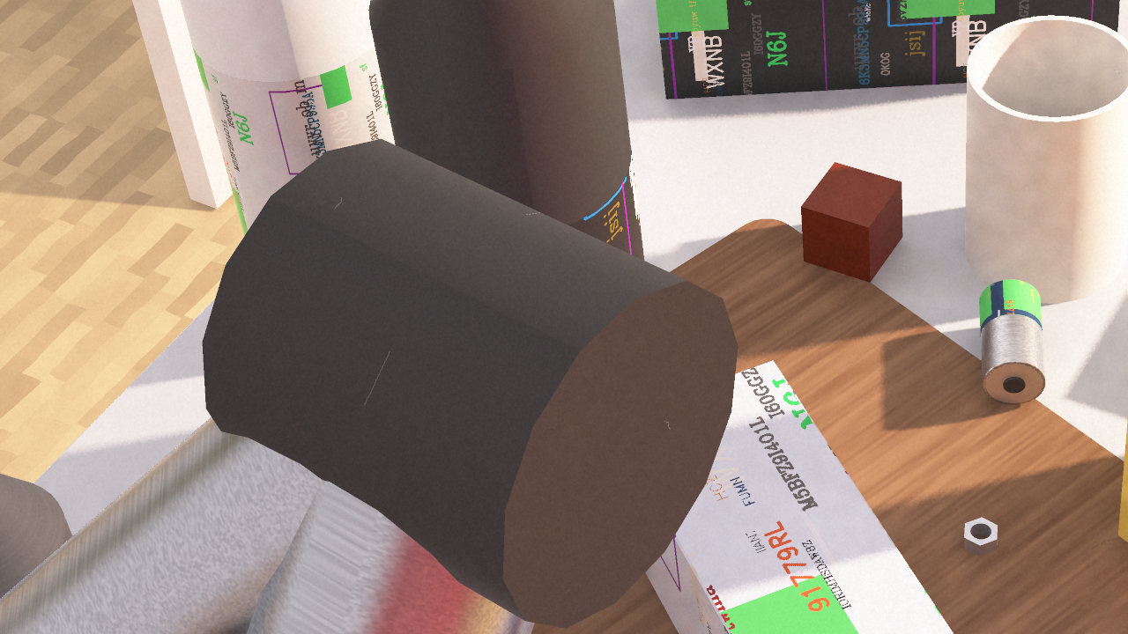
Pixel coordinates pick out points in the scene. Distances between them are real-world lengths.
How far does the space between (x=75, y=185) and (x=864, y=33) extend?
122.6cm

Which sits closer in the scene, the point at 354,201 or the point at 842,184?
the point at 354,201

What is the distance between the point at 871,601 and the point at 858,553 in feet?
0.075

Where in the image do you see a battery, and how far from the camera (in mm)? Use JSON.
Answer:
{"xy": [1012, 342], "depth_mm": 979}

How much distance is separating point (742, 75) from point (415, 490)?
58.7cm

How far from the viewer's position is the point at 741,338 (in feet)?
3.396

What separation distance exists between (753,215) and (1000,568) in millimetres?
237

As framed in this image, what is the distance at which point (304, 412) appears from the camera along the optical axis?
615mm

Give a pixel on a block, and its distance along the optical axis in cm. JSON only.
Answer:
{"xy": [852, 221], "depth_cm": 103.3}

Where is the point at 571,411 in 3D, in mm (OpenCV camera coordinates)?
(2, 24, 584)

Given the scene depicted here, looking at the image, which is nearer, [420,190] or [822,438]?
[420,190]

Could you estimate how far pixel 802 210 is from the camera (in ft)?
3.426

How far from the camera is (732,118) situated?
1.146 meters

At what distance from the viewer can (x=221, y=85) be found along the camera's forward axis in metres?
0.967

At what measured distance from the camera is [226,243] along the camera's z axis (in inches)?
83.18

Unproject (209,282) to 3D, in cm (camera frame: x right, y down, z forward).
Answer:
(-31.3, -3.1, 207.8)

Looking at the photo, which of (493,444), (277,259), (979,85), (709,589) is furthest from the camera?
(979,85)

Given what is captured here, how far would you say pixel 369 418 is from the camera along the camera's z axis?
0.601 meters

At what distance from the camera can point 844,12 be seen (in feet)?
3.672
